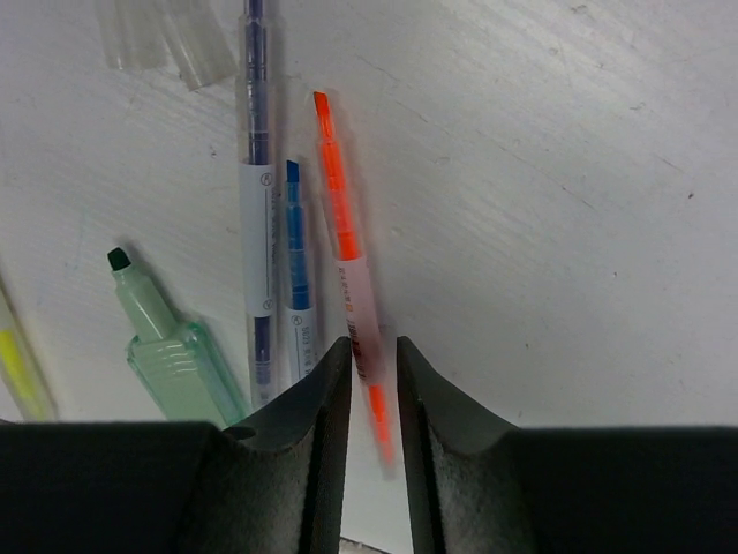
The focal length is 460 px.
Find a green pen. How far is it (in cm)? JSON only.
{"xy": [175, 358], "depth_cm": 15.0}
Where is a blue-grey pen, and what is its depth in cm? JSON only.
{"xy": [257, 179], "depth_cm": 12.4}
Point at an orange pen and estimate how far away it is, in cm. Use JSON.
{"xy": [362, 322], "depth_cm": 14.6}
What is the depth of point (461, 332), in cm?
15.3
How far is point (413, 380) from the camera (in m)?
0.113
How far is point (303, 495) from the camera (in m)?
0.072
